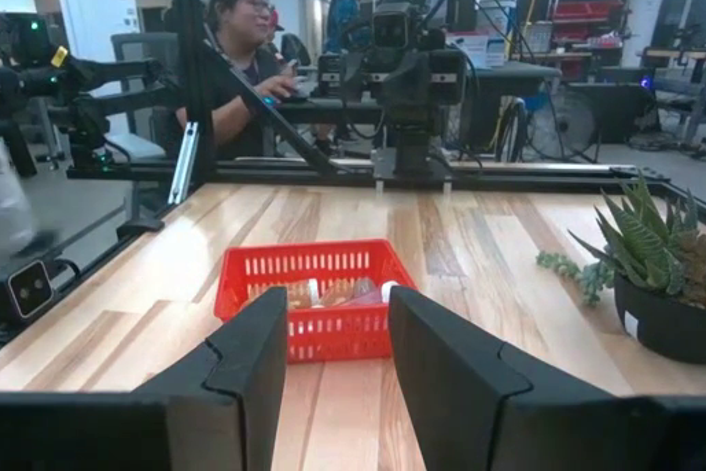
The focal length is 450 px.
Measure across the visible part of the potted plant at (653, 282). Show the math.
Physical span ≈ 9.7 cm
Endpoints: (623, 324), (698, 224)
Apparent span = √((698 − 623)² + (324 − 224)²) = 125 px
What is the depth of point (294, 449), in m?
0.284
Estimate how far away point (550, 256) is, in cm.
50.2
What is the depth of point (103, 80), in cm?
84.2
